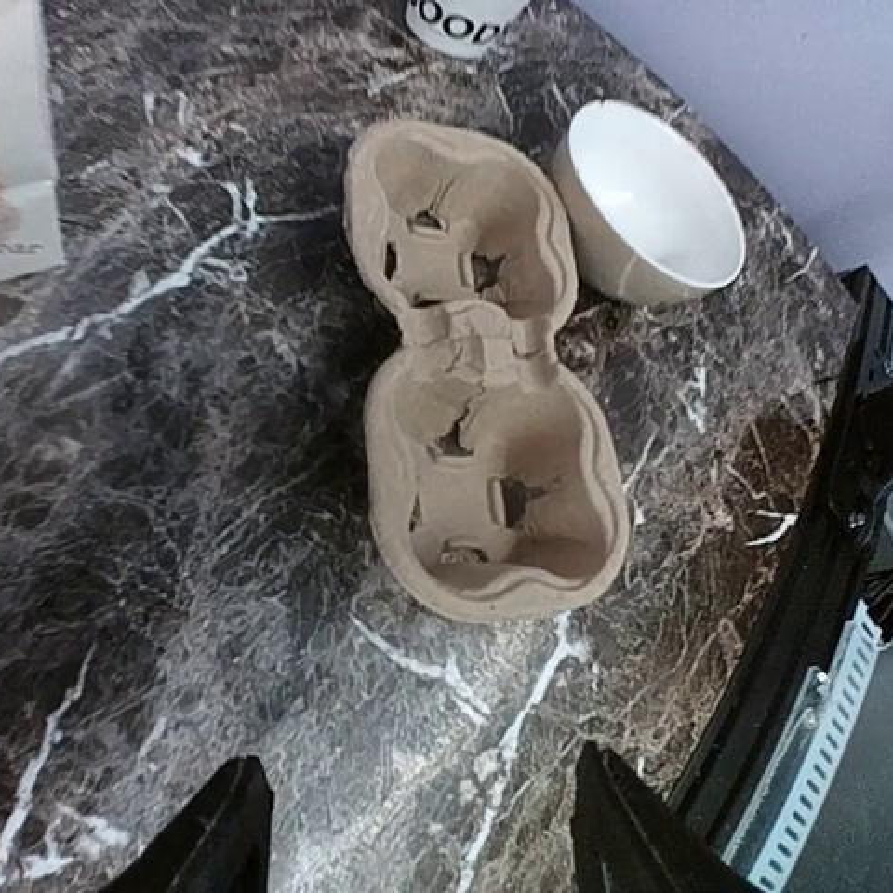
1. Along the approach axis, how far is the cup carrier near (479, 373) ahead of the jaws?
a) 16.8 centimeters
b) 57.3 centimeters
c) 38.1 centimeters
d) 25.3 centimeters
a) 16.8 centimeters
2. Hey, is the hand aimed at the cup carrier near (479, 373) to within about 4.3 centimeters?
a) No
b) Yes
b) Yes
